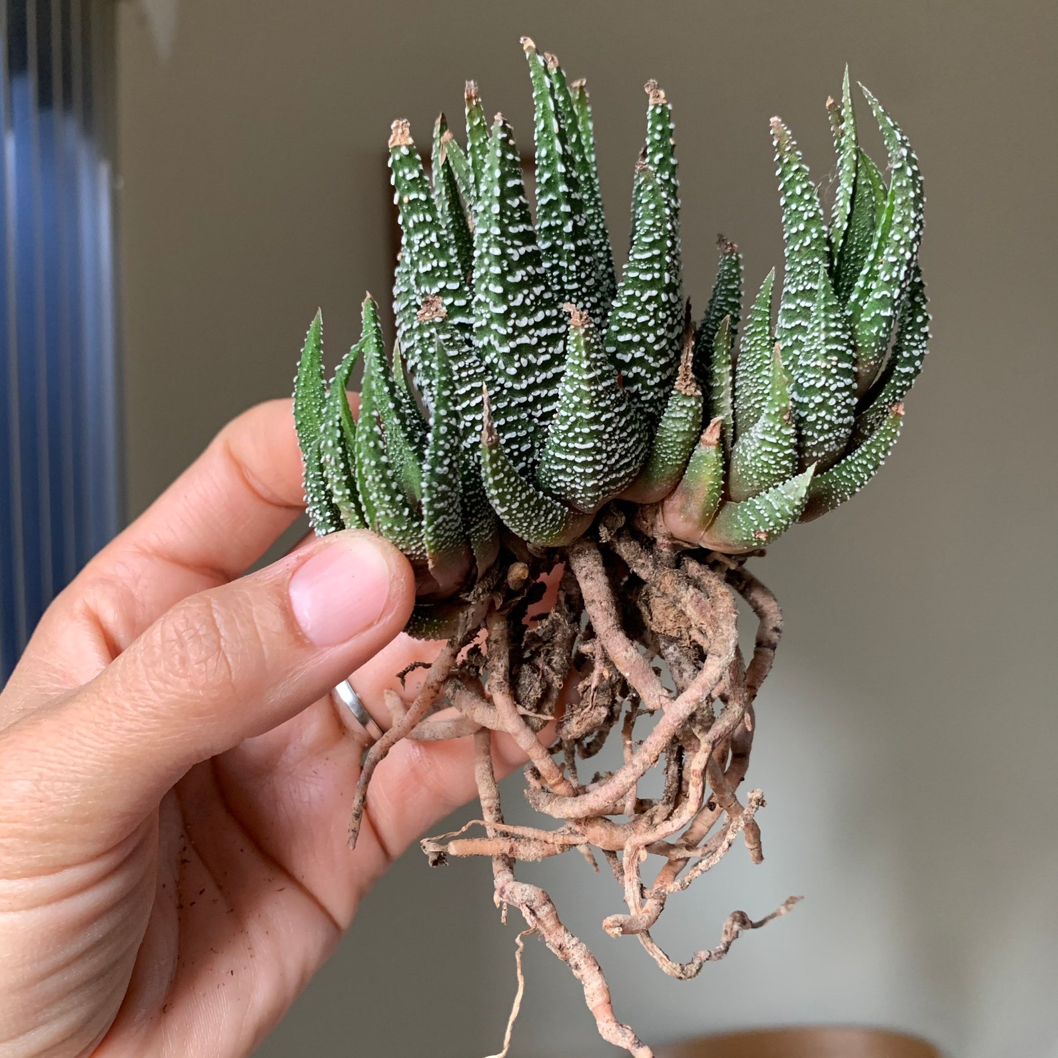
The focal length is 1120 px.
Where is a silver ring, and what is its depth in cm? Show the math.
Position in the image: (356, 709)
Edge pixels: (338, 683), (378, 739)
Size in the image = √((378 - 338)² + (739 - 683)²) = 69 px
Real size ≈ 1.1 cm
Distance = focal length × real size / size in the image = 1120 × 1.1 / 69 = 17.9 cm
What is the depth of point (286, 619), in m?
0.12
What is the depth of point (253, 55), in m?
0.25
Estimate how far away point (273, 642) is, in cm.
11.5
